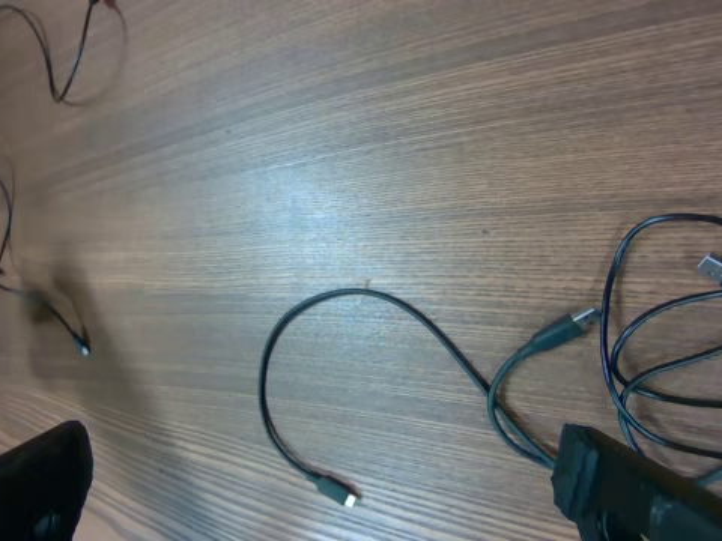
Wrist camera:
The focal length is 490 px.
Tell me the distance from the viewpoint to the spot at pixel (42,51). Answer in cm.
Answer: In this image, the depth of the spot at pixel (42,51) is roughly 56.9 cm.
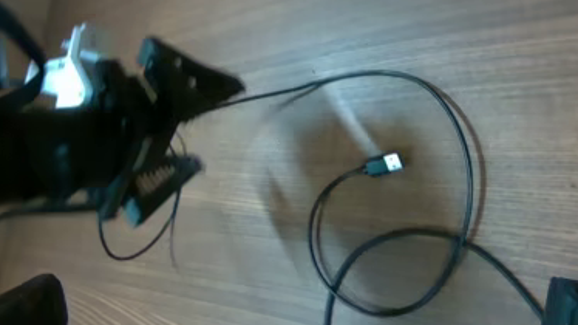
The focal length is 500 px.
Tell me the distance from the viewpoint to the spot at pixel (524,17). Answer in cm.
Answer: In this image, the depth of the spot at pixel (524,17) is roughly 32.9 cm.
